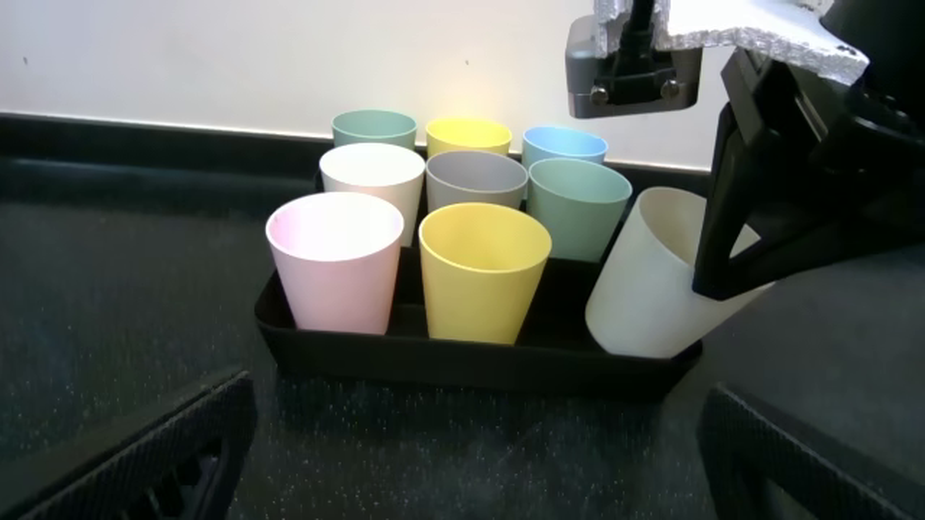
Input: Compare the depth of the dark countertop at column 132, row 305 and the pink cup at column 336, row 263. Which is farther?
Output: The dark countertop
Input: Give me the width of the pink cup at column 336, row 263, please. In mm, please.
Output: 68 mm
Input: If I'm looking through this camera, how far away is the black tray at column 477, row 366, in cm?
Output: 25.9 cm
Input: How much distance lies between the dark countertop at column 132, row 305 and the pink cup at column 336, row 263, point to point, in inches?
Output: 7.1 in
